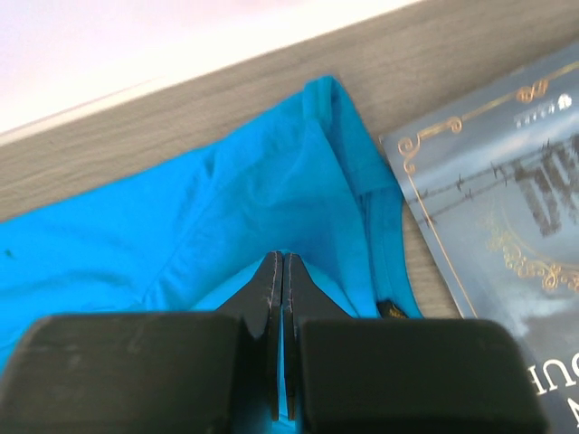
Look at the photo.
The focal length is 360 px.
Checking the surface at (479, 313) against the surface at (205, 297), the farther from the camera turns out to be the surface at (205, 297).
The vector from the surface at (519, 146) to the surface at (403, 278) has a length of 9.9 centimeters.
When the surface at (519, 146) and the surface at (283, 105) are compared by distance to the camera, the closer is the surface at (519, 146).
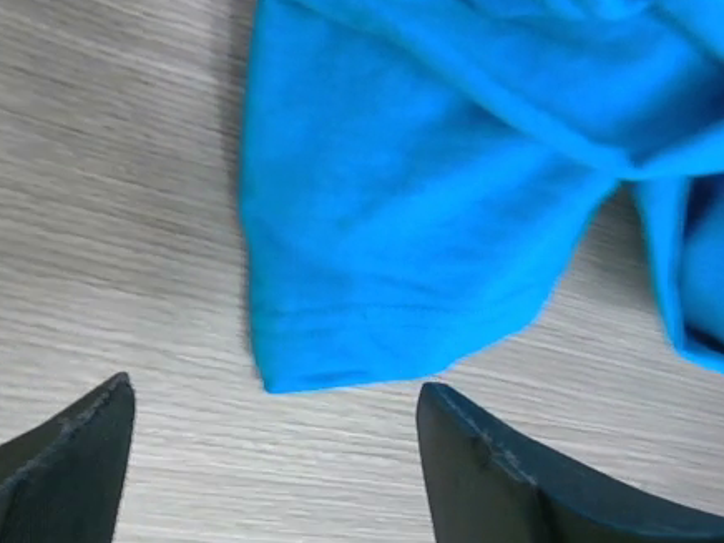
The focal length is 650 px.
Checking the surface at (95, 150) against the surface at (538, 465), the farther from the camera turns out to be the surface at (95, 150).
The vector from the surface at (95, 150) to the surface at (598, 211) has a length of 16.8 centimeters.
When the surface at (2, 502) and the surface at (334, 502) are compared by distance to the camera, the closer is the surface at (2, 502).
